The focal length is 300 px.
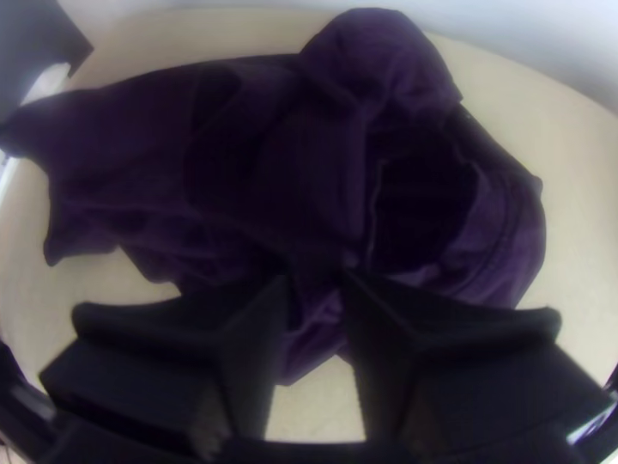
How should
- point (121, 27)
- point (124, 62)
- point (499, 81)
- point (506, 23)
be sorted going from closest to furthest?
point (499, 81)
point (506, 23)
point (124, 62)
point (121, 27)

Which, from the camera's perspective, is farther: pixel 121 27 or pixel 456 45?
pixel 121 27

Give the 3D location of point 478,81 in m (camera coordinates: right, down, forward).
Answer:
(0.155, -0.134, 0.211)

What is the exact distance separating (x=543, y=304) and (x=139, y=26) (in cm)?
69.1

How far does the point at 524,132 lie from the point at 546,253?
0.10m

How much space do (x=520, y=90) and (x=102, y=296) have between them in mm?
440

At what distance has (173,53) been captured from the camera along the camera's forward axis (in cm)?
31.3

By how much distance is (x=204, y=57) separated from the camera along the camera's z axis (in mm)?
292

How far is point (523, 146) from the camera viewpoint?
0.19 m

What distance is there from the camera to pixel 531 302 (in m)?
0.16

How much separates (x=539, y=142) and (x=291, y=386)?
26.8cm

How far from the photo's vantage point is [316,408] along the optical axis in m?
0.17

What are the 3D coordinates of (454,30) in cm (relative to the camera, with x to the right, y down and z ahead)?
(20.8, -28.1, 30.9)

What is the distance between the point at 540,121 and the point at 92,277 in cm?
44.8

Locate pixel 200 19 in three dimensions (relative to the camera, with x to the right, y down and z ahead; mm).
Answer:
(-166, -307, 330)

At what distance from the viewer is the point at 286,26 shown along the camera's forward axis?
28.0cm

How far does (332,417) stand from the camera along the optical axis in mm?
166

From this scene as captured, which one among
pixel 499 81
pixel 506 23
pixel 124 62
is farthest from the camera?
pixel 124 62

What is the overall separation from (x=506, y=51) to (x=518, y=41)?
0.03m

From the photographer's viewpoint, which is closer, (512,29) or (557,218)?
(557,218)

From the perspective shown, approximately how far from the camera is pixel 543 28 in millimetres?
219

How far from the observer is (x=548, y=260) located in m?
0.16

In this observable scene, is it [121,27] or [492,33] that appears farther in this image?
[121,27]
